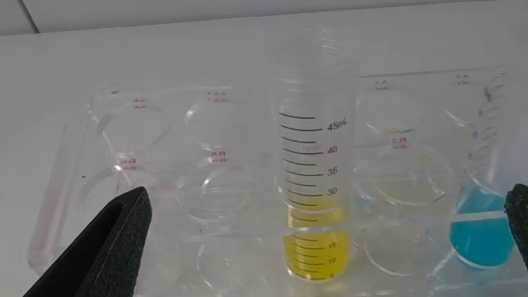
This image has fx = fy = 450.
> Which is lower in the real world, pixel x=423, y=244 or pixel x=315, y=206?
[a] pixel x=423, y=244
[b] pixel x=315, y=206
[a] pixel x=423, y=244
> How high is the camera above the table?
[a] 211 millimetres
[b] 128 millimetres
[a] 211 millimetres
